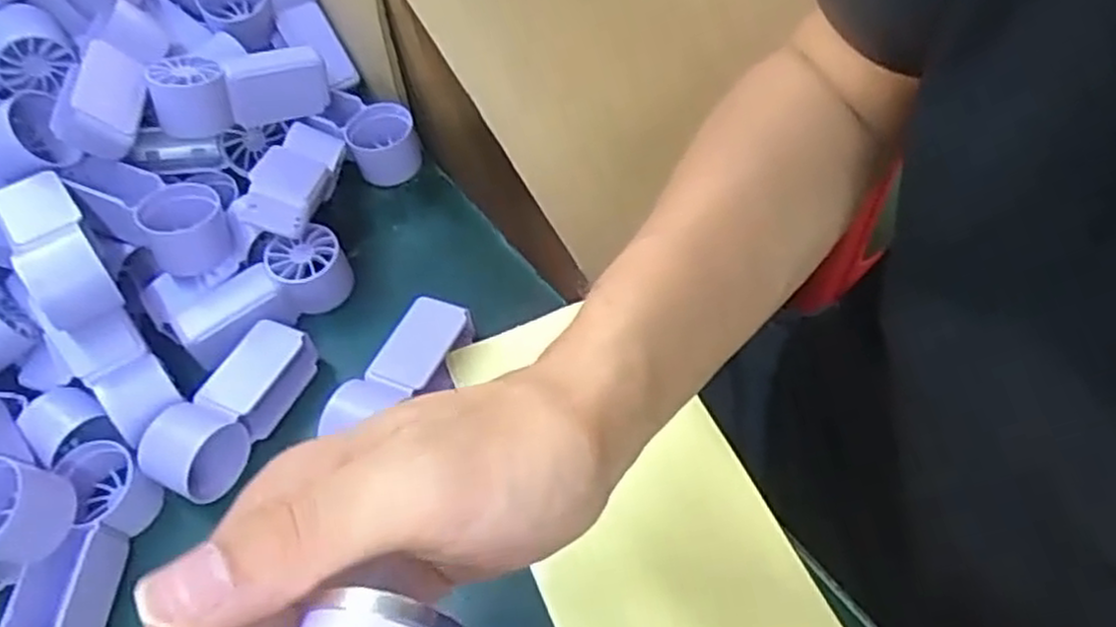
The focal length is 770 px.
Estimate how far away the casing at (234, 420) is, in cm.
37.3
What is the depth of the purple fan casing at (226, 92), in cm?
42.2
